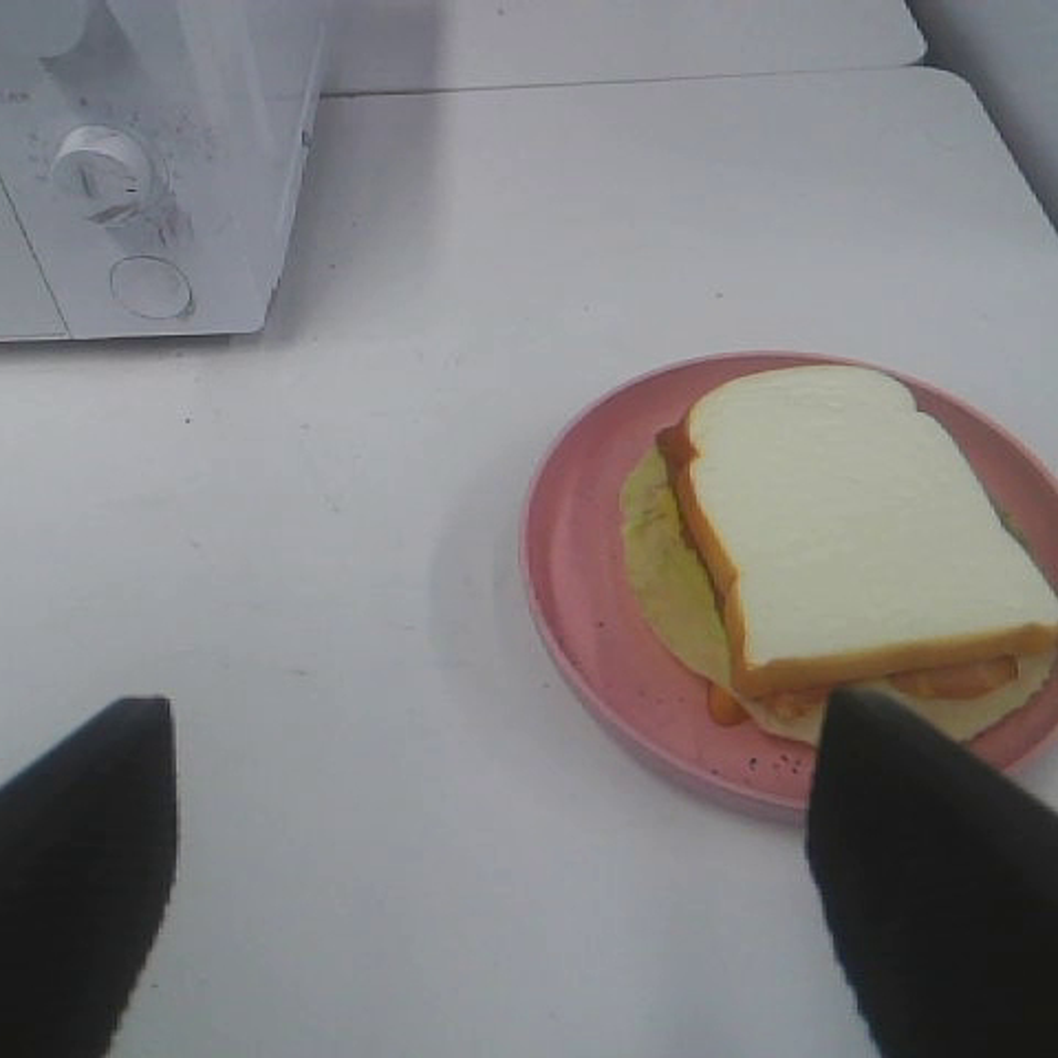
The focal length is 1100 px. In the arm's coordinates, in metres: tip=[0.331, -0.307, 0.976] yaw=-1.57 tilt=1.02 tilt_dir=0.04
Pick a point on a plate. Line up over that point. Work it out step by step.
Plate: at (583, 598)
Where the gripper would land: below the picture
Gap right in the picture ≈ 0.027 m
Gap up in the picture ≈ 0.178 m
Picture right, in the arm's axes = (cos(yaw), sin(yaw)) = (cos(-1.57), sin(-1.57)) = (0.001, -1.000)
Picture up, in the arm's axes = (-sin(yaw), cos(yaw)) = (1.000, 0.001)
Move = gap right × picture right + gap up × picture up = 0.027 × (0.001, -1.000) + 0.178 × (1.000, 0.001) = (0.178, -0.027) m
Target = tip + move = (0.331, -0.307) + (0.178, -0.027) = (0.509, -0.334) m
Length of the move = √(0.178² + (-0.027)²) = 0.180 m
Already lined up (within 0.02 m)? 0.180 ≥ 0.02, so no
